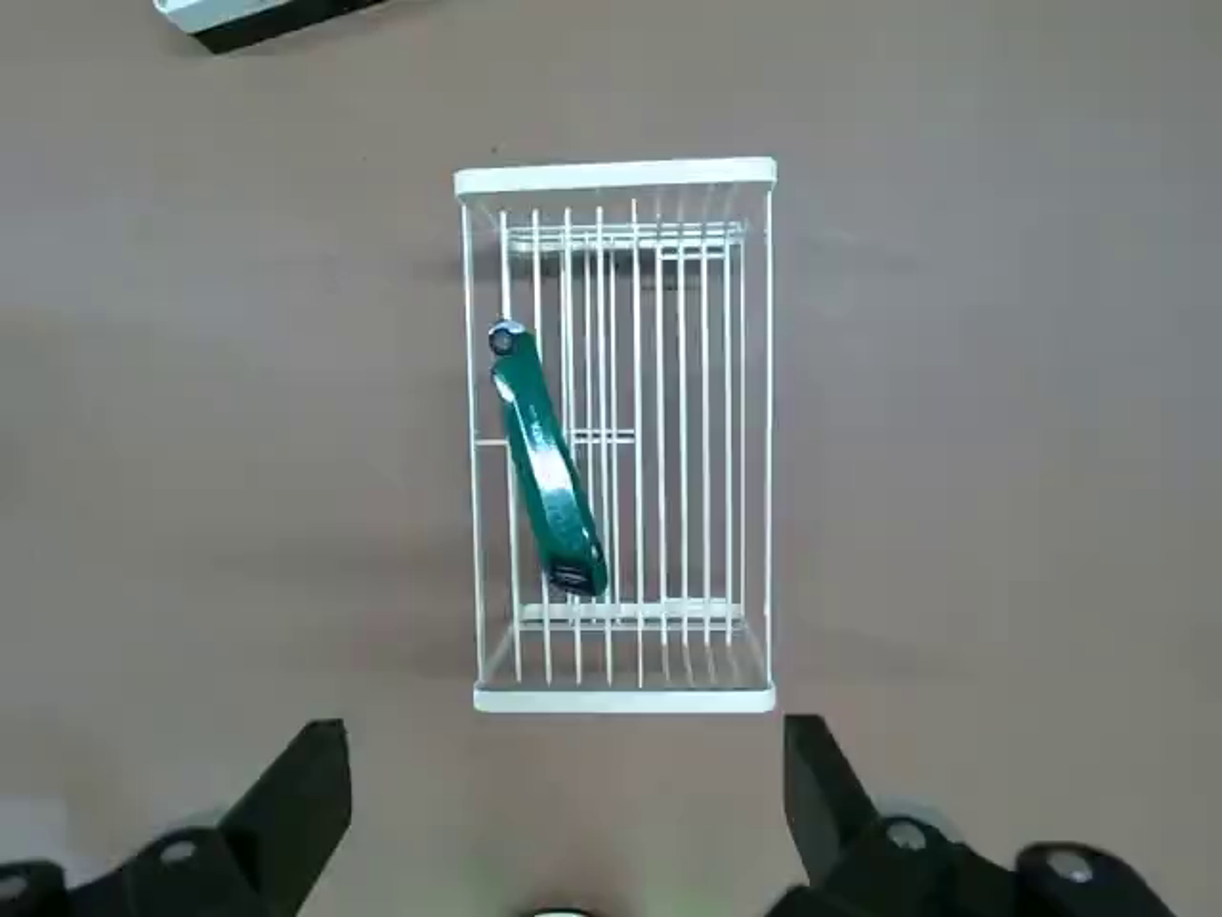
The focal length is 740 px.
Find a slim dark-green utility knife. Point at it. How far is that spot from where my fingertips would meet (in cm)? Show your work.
Where the fingertips would meet: at (572, 721), depth ≈ 15.6 cm
Slim dark-green utility knife: at (558, 507), depth ≈ 42.2 cm
Forward = object depth − fingertip depth = 42.2 − 15.6 = 26.6 cm
Right of the fingertips ≈ -2.3 cm
Down from the fingertips ≈ -2.9 cm
Total distance = √(forward² + right² + down²) = √(26.6² + (-2.3)² + (-2.9)²) = 26.9 cm
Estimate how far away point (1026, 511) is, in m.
0.581
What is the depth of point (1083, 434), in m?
0.573
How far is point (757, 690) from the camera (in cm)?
42.7
